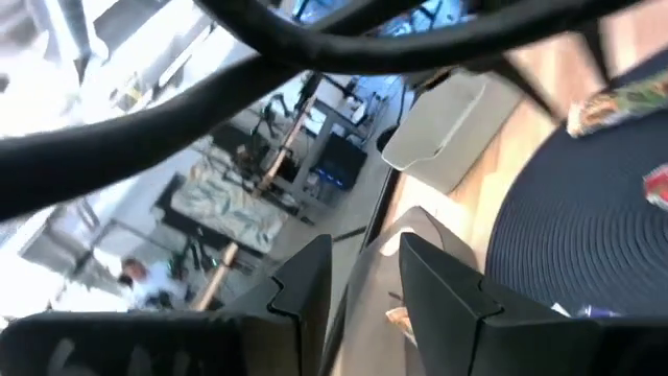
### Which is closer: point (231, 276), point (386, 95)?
point (231, 276)

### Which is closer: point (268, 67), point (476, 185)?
point (268, 67)

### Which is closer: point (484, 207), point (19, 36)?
point (484, 207)

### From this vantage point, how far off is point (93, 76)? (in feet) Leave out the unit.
10.4

